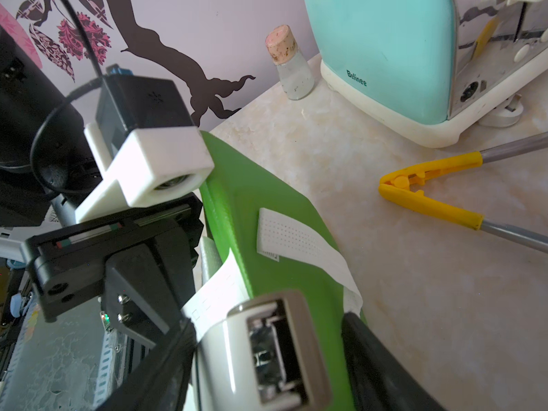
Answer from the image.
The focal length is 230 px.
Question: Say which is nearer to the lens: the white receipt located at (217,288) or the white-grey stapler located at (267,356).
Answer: The white-grey stapler is nearer the lens.

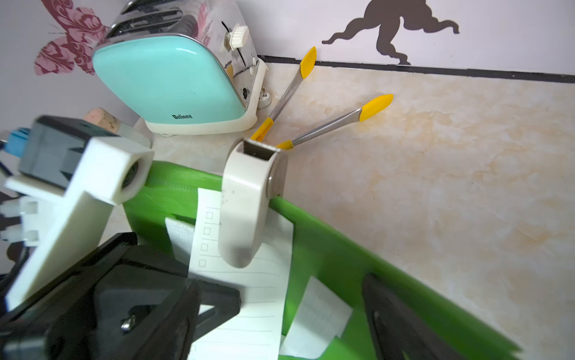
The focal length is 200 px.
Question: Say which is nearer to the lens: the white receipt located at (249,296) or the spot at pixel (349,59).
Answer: The white receipt located at (249,296) is nearer the lens.

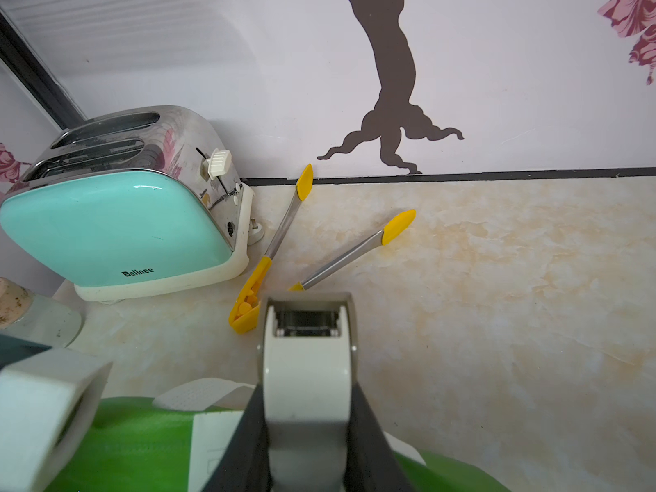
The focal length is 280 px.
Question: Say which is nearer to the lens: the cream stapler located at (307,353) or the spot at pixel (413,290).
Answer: The cream stapler located at (307,353) is nearer the lens.

